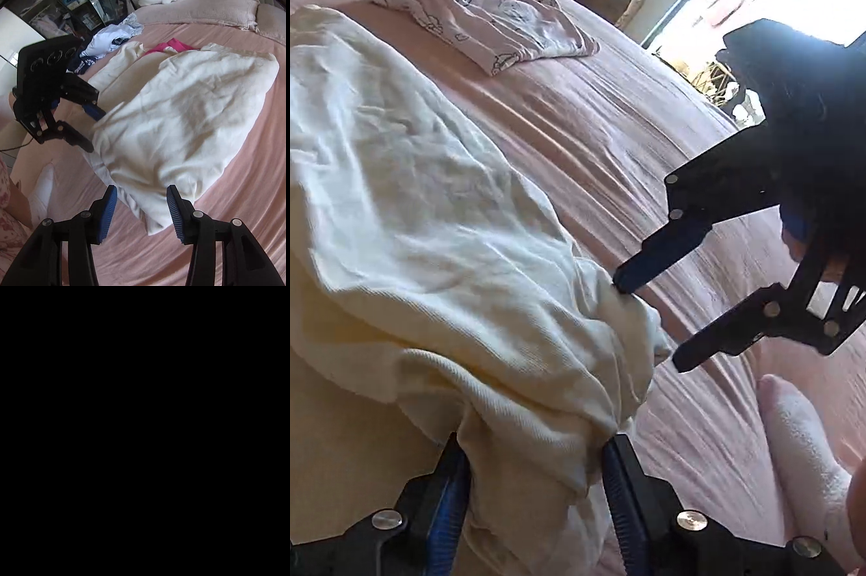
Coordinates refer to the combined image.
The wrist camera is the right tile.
Estimate the distance from the camera to the folded pale pink printed garment at (492, 18). (in cm) Use a full sentence.
The folded pale pink printed garment at (492, 18) is at a depth of 35.2 centimeters.

Guess how far the cream-white garment at (361, 234) is from the lens. (in cm) Use a full sentence.
The distance between the camera and the cream-white garment at (361, 234) comes out to 13.3 centimeters.

How far away does pixel (421, 149) sit from the point where this was shot? (in cm) Use a full sentence.
The depth of pixel (421, 149) is 16.7 centimeters.

Give me the direct distance from the folded pale pink printed garment at (492, 18) to the cream-white garment at (361, 234). (in cm) Use a full sentence.
The folded pale pink printed garment at (492, 18) and the cream-white garment at (361, 234) are 34.7 centimeters apart.

Would you say pixel (707, 403) lies more than 20 centimeters from where the camera is? Reply YES or NO.
YES

Quick one: depth of pixel (386, 516)? (in cm) Use a full sentence.
From the viewpoint of this photo, pixel (386, 516) is 6.7 centimeters away.

what's the real distance pixel (386, 516) to pixel (707, 403)
(in cm) Use a full sentence.
Between pixel (386, 516) and pixel (707, 403), the distance is 24.1 centimeters.

For pixel (566, 172) and pixel (587, 441), which is farther from the camera? Use a full sentence.
Out of pixel (566, 172) and pixel (587, 441), the one further from the camera is pixel (566, 172).

